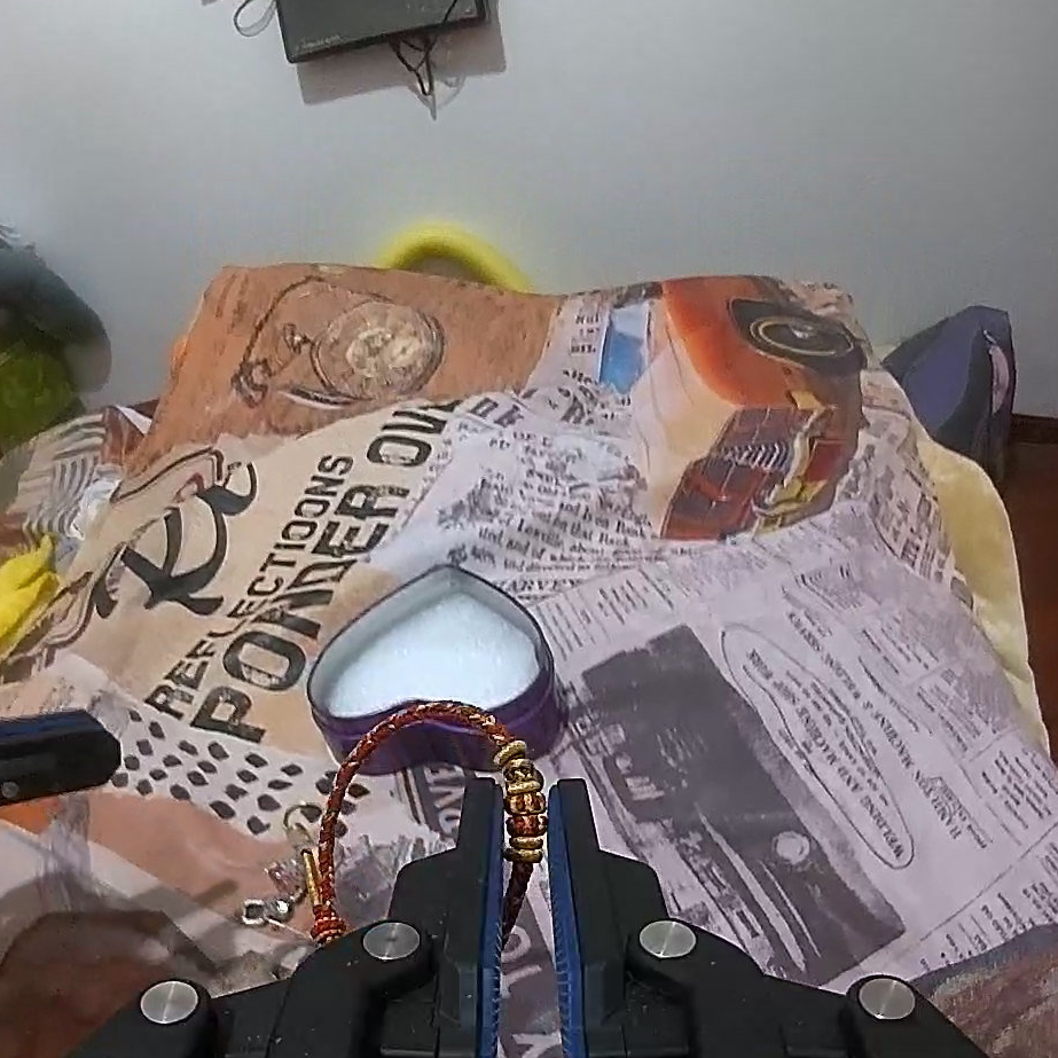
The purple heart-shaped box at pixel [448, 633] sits 31 cm from the camera.
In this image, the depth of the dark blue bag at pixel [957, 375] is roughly 110 cm.
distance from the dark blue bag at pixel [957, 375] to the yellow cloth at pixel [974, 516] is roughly 94 cm
